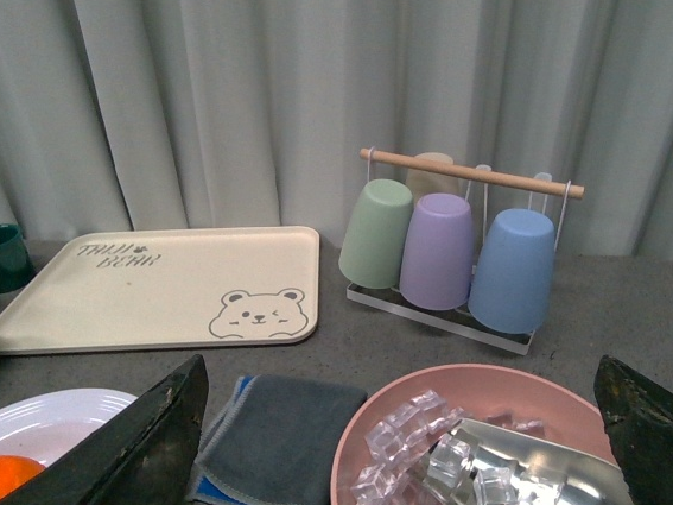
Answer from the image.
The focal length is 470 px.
The camera's distance to the spot at pixel (163, 209) comes out to 729 millimetres.
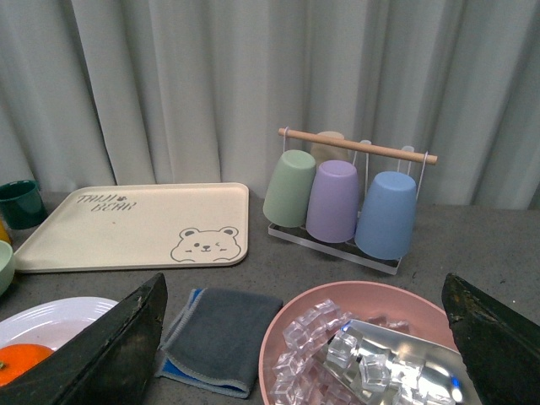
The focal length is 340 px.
The camera's distance to the spot at pixel (14, 251) comes out to 578 millimetres.
